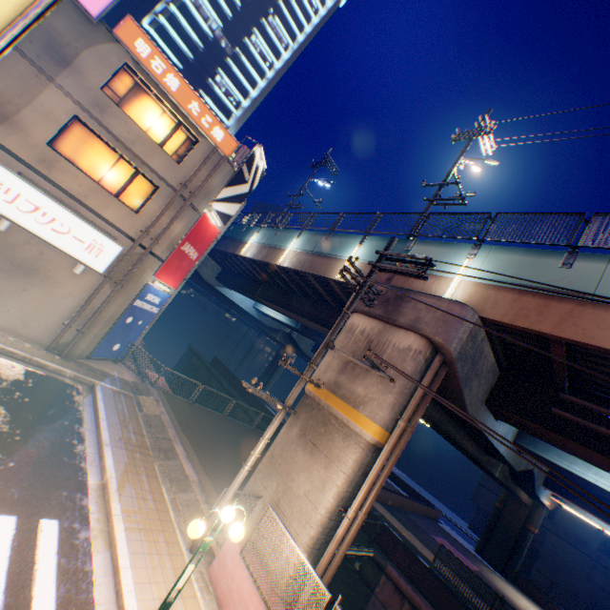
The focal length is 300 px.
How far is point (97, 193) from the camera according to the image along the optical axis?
498 inches

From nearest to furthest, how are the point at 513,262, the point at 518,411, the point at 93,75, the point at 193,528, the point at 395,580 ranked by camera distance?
the point at 193,528 < the point at 513,262 < the point at 518,411 < the point at 93,75 < the point at 395,580

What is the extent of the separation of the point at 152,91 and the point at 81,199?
18.1 ft

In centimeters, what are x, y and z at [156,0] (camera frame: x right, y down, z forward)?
(-1649, -3388, 3394)

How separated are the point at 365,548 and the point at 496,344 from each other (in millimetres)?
11294

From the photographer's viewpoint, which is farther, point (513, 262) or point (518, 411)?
point (518, 411)

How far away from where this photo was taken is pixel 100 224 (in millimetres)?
12953

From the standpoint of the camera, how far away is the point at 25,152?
11141 millimetres

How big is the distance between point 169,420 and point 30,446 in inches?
220

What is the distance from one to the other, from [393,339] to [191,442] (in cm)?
931

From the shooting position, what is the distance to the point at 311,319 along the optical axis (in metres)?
18.6

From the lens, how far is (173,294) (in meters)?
17.7

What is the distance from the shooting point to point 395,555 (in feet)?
46.2

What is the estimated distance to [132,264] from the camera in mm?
13992

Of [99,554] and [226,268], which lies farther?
[226,268]

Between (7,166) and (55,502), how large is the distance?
37.7 feet

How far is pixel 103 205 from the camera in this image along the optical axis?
506 inches

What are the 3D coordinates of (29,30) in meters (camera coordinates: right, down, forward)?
(-3.57, -3.54, 3.94)

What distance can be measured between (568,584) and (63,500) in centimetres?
4690

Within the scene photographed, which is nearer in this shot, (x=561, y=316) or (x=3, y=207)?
(x=561, y=316)

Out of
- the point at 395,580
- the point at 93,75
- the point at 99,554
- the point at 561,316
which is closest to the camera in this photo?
the point at 99,554

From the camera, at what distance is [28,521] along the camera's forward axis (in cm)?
599

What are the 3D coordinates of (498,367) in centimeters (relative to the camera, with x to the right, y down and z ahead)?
(686, 221, 1078)
